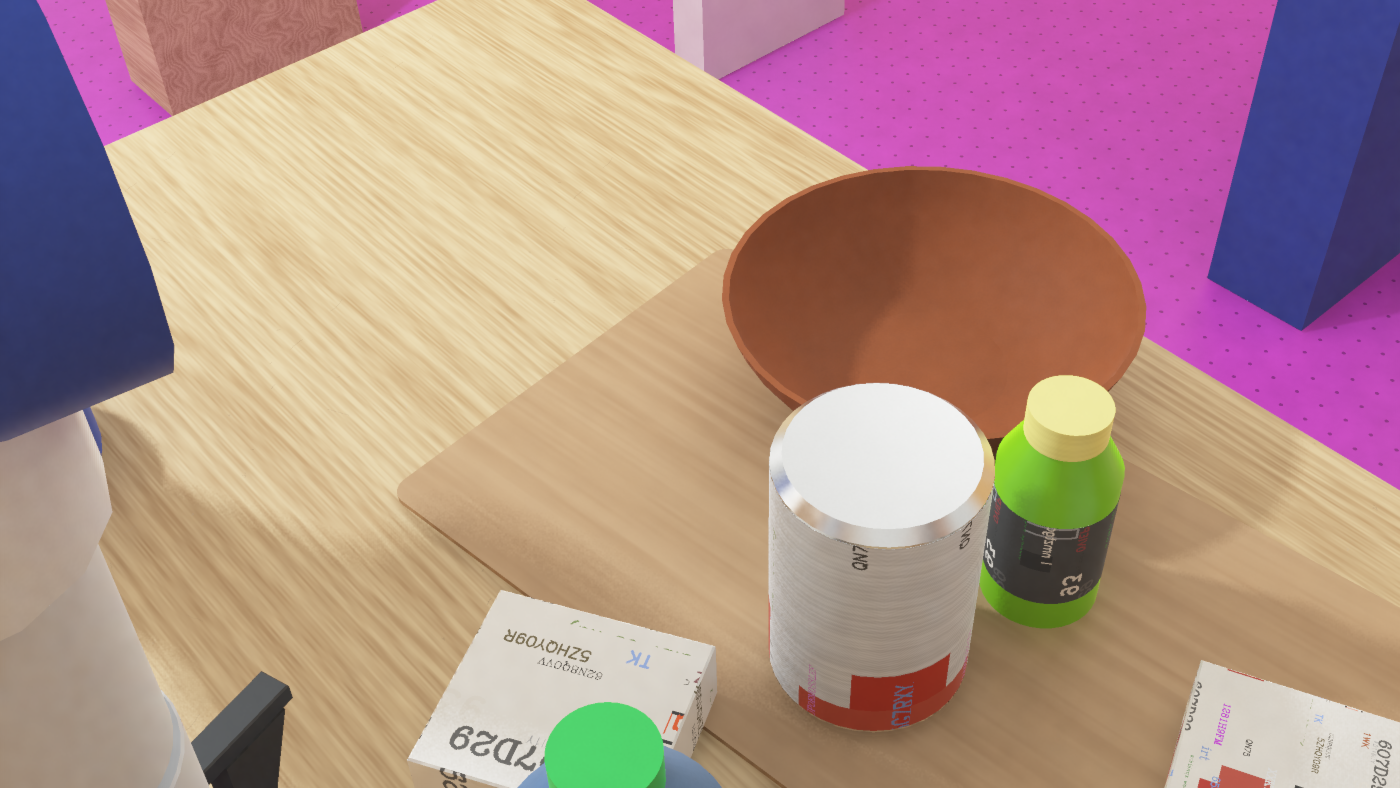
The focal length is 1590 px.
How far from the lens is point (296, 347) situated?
0.73m

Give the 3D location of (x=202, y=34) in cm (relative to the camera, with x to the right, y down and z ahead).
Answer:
(-77.8, -56.2, 248.0)

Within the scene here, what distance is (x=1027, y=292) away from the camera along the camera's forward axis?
720 mm

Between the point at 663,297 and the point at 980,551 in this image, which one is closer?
the point at 980,551

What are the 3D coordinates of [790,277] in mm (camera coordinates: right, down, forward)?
(41, -53, 719)

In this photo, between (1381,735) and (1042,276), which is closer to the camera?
(1381,735)

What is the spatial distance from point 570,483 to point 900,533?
20.4 centimetres

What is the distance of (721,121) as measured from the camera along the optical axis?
0.85 meters

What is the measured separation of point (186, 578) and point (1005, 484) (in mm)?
325

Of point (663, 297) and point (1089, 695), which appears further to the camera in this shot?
point (663, 297)

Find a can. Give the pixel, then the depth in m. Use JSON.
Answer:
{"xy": [875, 553], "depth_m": 0.498}

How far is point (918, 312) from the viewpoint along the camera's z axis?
728 millimetres

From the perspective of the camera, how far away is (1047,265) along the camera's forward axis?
2.352 ft

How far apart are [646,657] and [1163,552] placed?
215mm

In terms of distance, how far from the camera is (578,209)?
2.630 ft

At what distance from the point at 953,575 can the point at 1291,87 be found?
159.7cm

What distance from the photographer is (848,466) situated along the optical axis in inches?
20.30

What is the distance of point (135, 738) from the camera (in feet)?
1.06
